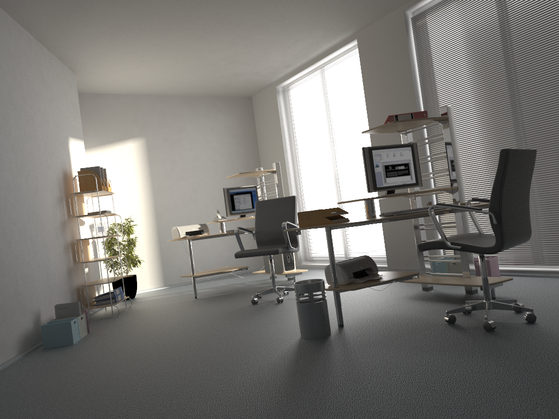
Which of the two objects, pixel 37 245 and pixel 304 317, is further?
pixel 37 245

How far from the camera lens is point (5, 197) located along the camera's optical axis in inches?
154

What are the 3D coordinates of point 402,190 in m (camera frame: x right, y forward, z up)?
(1.43, 5.66, 0.23)

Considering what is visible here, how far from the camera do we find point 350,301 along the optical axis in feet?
14.3

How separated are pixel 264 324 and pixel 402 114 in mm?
2044

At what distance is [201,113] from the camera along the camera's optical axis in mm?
7934

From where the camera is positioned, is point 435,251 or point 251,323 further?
point 435,251

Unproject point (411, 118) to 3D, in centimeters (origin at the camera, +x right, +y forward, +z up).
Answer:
(109, 399, 75)

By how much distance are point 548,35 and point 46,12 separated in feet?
14.7

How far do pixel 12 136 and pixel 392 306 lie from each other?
3530mm

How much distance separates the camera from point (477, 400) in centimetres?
192

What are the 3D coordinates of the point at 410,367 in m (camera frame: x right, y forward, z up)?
(0.65, 2.41, -0.79)

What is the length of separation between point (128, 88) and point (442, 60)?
4397 mm

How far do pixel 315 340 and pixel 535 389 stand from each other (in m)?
1.45

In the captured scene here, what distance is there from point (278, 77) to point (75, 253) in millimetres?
4032

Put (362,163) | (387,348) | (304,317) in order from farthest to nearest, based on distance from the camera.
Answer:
(362,163)
(304,317)
(387,348)

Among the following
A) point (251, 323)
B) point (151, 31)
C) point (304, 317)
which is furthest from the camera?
point (151, 31)

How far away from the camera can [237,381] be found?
2.54 meters

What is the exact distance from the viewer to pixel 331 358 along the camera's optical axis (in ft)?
8.93

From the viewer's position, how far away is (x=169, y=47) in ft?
18.7

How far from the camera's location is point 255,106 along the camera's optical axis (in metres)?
8.38

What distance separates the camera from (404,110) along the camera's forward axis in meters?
5.51

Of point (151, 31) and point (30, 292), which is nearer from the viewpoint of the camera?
point (30, 292)
